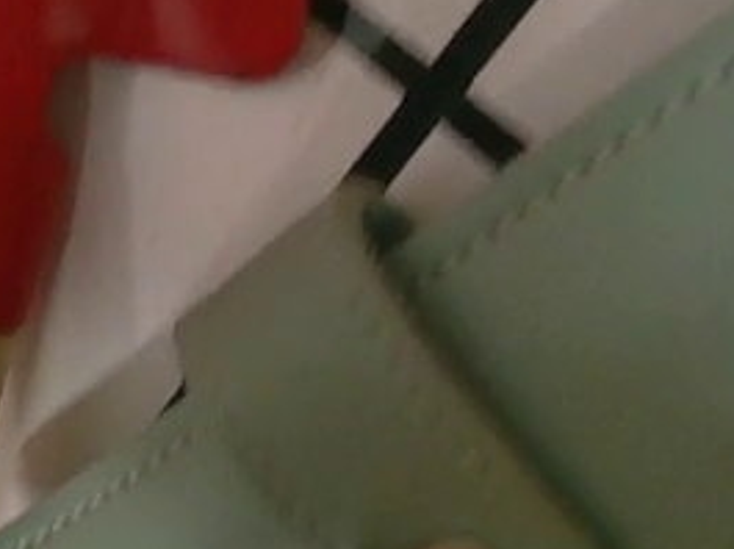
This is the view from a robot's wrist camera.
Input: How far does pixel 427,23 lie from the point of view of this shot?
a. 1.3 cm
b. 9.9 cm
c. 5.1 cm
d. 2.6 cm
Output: b
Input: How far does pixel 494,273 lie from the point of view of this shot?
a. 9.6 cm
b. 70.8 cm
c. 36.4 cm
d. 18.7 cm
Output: a
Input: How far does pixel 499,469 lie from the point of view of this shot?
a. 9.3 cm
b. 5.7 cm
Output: a
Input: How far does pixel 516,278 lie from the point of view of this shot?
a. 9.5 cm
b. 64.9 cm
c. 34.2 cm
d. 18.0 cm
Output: a
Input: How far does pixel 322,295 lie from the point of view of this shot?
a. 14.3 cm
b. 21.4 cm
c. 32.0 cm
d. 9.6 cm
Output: d
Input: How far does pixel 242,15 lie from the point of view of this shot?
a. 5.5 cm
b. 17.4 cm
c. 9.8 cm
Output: c
